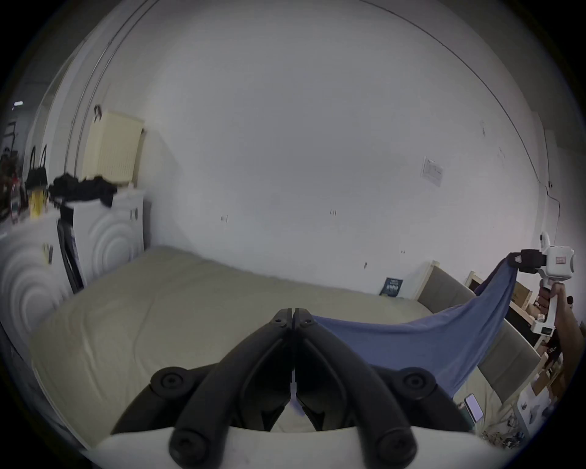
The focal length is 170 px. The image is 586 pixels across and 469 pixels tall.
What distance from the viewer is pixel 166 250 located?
916mm

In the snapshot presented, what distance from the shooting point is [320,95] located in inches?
32.65

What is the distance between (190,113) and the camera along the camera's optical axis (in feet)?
2.744

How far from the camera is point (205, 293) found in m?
0.715

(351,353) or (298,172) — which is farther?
(298,172)

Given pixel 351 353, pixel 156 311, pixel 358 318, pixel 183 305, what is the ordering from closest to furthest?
pixel 351 353
pixel 156 311
pixel 183 305
pixel 358 318

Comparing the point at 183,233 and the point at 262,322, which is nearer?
the point at 262,322

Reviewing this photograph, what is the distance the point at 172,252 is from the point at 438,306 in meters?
1.841

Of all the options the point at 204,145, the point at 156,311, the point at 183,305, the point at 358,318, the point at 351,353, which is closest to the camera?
the point at 351,353

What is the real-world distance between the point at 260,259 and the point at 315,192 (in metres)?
0.542

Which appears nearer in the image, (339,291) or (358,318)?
(358,318)

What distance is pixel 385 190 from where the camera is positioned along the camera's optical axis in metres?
0.996

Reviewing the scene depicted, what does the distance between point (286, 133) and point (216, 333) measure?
105.1cm

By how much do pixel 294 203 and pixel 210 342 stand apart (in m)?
0.825

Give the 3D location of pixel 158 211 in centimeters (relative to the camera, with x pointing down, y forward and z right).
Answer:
(-17.1, 101.4, -98.3)

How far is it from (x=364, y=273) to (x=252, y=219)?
847 millimetres

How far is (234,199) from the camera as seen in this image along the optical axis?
1.005m

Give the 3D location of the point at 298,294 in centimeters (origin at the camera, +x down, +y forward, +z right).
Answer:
(33.3, 93.3, 3.1)

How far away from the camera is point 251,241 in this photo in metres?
1.074

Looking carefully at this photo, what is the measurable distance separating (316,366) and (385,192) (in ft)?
3.776

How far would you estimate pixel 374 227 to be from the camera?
106.3cm

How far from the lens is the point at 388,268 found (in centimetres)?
114.7

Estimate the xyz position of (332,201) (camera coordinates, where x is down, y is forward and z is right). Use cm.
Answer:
(-20.6, 101.5, 23.5)
